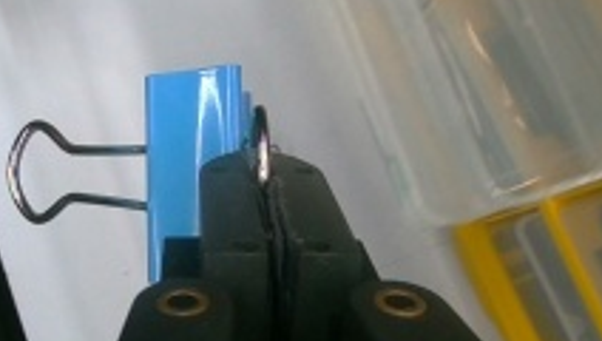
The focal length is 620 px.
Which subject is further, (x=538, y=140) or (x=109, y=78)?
(x=109, y=78)

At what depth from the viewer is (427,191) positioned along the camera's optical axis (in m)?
0.441

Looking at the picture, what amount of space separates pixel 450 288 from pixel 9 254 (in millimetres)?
297

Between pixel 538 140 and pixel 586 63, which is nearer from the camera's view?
pixel 586 63

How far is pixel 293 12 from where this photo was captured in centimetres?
45.7

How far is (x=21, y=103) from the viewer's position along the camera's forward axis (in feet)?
1.362

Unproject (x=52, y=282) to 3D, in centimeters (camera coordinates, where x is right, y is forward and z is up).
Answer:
(-16.7, 39.3, -7.5)

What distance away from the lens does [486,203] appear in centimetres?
36.6

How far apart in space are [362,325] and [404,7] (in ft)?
1.097

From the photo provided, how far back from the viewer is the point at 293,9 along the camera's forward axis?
1.503ft

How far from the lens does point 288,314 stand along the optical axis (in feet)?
0.278

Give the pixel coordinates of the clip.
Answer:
(194, 166)

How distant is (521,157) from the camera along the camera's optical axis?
1.064 ft

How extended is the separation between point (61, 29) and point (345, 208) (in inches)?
9.45

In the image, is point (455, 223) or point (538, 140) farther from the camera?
point (455, 223)

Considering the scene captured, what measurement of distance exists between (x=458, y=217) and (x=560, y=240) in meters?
0.091

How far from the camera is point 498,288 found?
0.406 m

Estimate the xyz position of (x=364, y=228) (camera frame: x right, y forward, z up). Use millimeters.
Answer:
(41, 430, -40)
